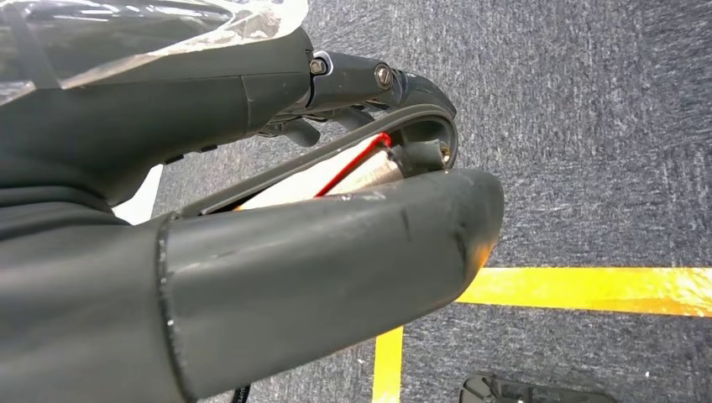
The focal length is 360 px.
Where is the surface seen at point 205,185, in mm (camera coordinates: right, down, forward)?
(-459, -41, 1095)

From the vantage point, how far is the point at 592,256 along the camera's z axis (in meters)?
0.489

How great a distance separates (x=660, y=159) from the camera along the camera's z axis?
1.537 ft

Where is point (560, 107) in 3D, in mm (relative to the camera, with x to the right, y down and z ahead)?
(314, -140, 555)

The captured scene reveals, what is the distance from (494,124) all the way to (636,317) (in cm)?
33.8

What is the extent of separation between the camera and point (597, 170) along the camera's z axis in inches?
19.96

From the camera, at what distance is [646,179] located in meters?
0.473

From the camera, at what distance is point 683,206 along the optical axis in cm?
44.5

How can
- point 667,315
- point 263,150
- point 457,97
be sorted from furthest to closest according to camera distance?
point 263,150 > point 457,97 > point 667,315

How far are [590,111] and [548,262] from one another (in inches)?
9.10

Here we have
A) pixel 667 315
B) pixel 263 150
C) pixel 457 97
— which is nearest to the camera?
pixel 667 315

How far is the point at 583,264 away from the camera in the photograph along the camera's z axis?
1.617 feet

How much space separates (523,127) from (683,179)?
21.3 cm

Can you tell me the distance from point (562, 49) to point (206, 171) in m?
0.970

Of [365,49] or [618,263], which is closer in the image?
[618,263]

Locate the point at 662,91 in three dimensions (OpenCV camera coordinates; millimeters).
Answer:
(412, -145, 483)

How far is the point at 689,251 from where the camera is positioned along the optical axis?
0.432m

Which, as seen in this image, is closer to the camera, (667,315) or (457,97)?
(667,315)

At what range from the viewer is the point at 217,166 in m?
1.083

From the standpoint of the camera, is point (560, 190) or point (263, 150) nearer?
point (560, 190)

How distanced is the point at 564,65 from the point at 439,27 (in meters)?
0.262

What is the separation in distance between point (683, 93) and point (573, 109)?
0.405 ft

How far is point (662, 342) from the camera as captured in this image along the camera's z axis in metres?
0.424
